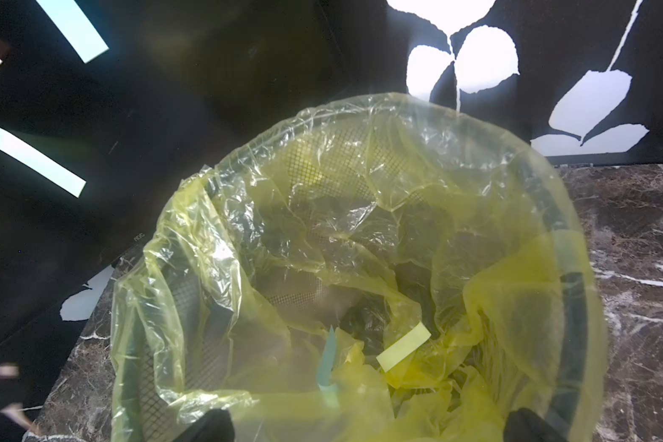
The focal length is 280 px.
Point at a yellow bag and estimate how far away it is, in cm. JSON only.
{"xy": [387, 215], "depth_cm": 26.3}
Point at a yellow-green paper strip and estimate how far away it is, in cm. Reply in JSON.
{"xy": [418, 334], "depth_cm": 33.0}
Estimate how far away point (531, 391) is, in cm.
11.0
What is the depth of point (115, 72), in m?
0.226
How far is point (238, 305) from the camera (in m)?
0.206
